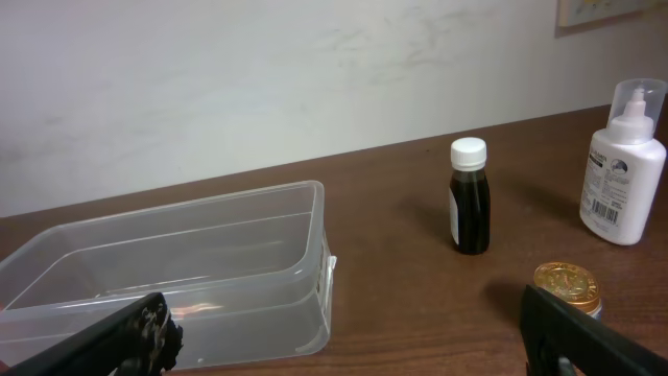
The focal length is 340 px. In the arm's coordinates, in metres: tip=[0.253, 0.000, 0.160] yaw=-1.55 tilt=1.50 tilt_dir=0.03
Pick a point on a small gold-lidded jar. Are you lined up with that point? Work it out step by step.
Small gold-lidded jar: pixel (567, 280)
Going straight down, the gripper lands: below the image
Offset right in the image ≈ 0.138 m
Offset up in the image ≈ 0.105 m
Image right, in the arm's axes = (cos(yaw), sin(yaw)) = (cos(-1.55), sin(-1.55)) = (0.021, -1.000)
Image up, in the arm's axes = (-sin(yaw), cos(yaw)) = (1.000, 0.021)
Move = offset right × image right + offset up × image up = 0.138 × (0.021, -1.000) + 0.105 × (1.000, 0.021) = (0.108, -0.136) m
Goal = tip + move = (0.253, 0.000) + (0.108, -0.136) = (0.361, -0.136) m
Distance to move = √(0.108² + (-0.136)²) = 0.174 m
Lined up (within 0.02 m)? 0.174 ≥ 0.02, so no
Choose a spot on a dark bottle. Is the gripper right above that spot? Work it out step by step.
Dark bottle: pixel (470, 188)
Going straight down, the gripper lands: below the image
Offset right in the image ≈ 0.107 m
Offset up in the image ≈ 0.202 m
Image right, in the arm's axes = (cos(yaw), sin(yaw)) = (cos(-1.55), sin(-1.55)) = (0.021, -1.000)
Image up, in the arm's axes = (-sin(yaw), cos(yaw)) = (1.000, 0.021)
Move = offset right × image right + offset up × image up = 0.107 × (0.021, -1.000) + 0.202 × (1.000, 0.021) = (0.204, -0.103) m
Goal = tip + move = (0.253, 0.000) + (0.204, -0.103) = (0.457, -0.103) m
Distance to move = √(0.204² + (-0.103)²) = 0.229 m
Lined up (within 0.02 m)? 0.229 ≥ 0.02, so no
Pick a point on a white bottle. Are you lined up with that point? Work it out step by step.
White bottle: pixel (627, 155)
Going straight down, the gripper lands: below the image
Offset right in the image ≈ 0.226 m
Offset up in the image ≈ 0.183 m
Image right, in the arm's axes = (cos(yaw), sin(yaw)) = (cos(-1.55), sin(-1.55)) = (0.021, -1.000)
Image up, in the arm's axes = (-sin(yaw), cos(yaw)) = (1.000, 0.021)
Move = offset right × image right + offset up × image up = 0.226 × (0.021, -1.000) + 0.183 × (1.000, 0.021) = (0.188, -0.222) m
Goal = tip + move = (0.253, 0.000) + (0.188, -0.222) = (0.441, -0.222) m
Distance to move = √(0.188² + (-0.222)²) = 0.291 m
Lined up (within 0.02 m)? 0.291 ≥ 0.02, so no
